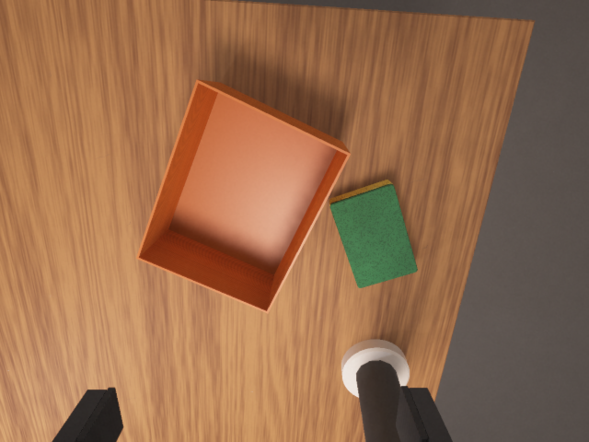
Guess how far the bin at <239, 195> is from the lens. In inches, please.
16.3
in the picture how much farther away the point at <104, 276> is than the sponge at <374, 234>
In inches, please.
2.5
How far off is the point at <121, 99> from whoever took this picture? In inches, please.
15.2
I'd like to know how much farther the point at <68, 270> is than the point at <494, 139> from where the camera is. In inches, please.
3.1
